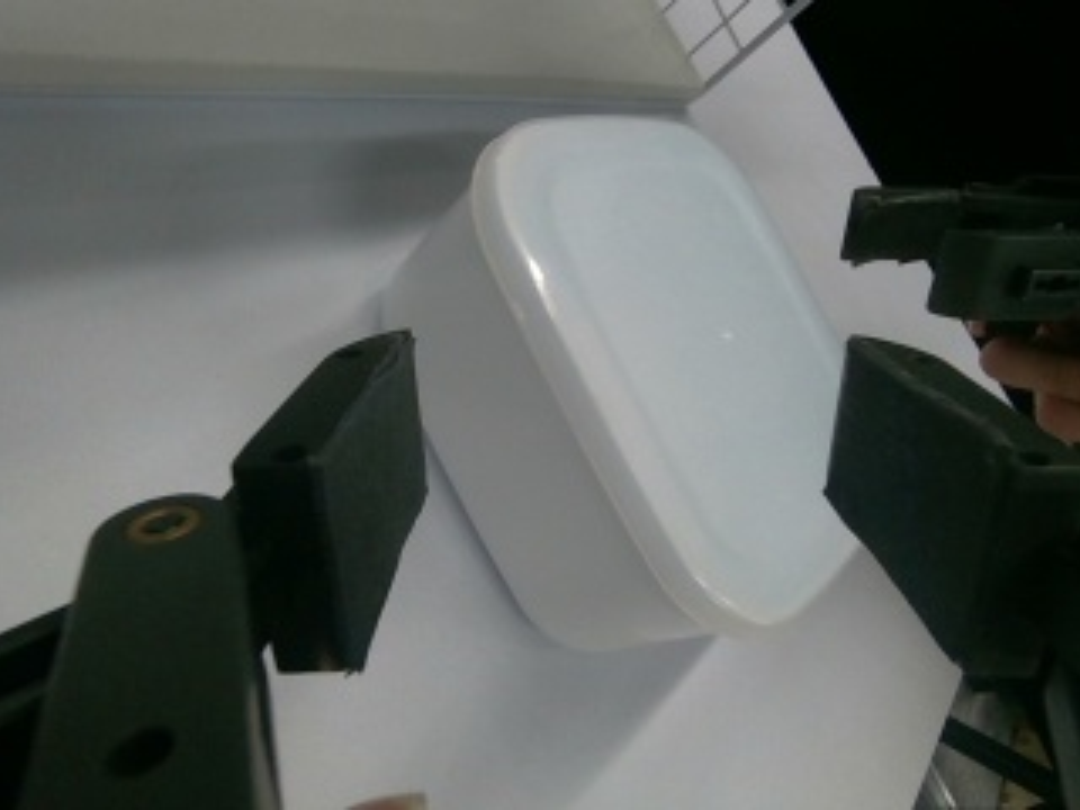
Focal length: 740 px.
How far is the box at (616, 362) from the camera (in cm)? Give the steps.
Physical size: about 11.7 cm
Endpoints: (493, 139), (765, 629)
Size in the image = sqrt((765 - 493)^2 + (629 - 139)^2) = 560 px
Depth = focal length * physical size / size in the image = 740 * 11.7 / 560 = 15.5 cm
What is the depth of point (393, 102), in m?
0.234
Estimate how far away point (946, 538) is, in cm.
8.3
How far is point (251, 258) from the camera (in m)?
0.180
